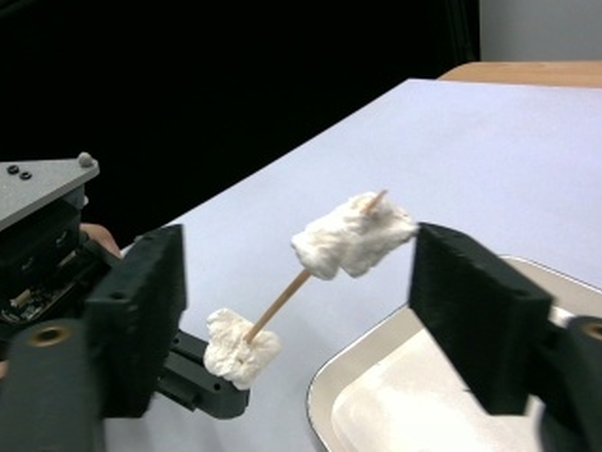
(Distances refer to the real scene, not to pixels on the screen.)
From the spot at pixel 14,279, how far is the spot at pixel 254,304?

7.6 in

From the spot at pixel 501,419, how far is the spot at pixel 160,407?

7.8 in

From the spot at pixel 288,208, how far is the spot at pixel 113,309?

14.1 in

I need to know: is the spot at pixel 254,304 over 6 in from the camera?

yes

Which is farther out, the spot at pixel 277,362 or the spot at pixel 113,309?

The spot at pixel 277,362.

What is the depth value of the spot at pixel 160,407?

10.3 in, roughly.

